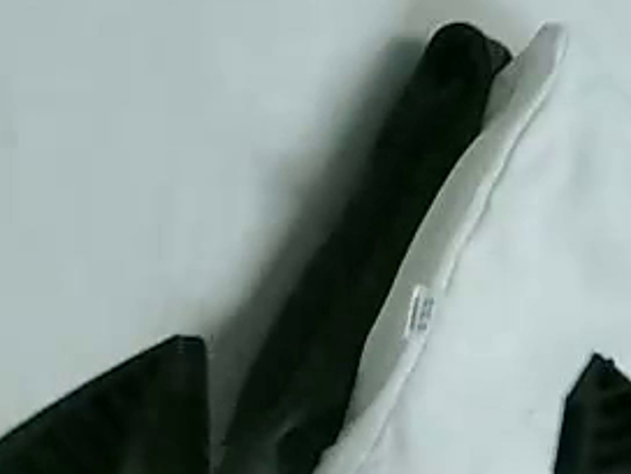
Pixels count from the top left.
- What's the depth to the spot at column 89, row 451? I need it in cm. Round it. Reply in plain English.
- Measured from the camera, the spot at column 89, row 451 is 11 cm away.
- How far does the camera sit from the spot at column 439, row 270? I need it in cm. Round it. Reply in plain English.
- The spot at column 439, row 270 appears at a camera distance of 28 cm.
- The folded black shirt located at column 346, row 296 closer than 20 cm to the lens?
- No
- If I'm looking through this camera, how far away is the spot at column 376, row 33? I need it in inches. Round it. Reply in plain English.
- The spot at column 376, row 33 sits 13 in from the camera.
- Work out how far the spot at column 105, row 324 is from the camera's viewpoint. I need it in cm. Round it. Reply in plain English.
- In this image, the depth of the spot at column 105, row 324 is roughly 29 cm.
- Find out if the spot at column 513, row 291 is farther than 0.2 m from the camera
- Yes
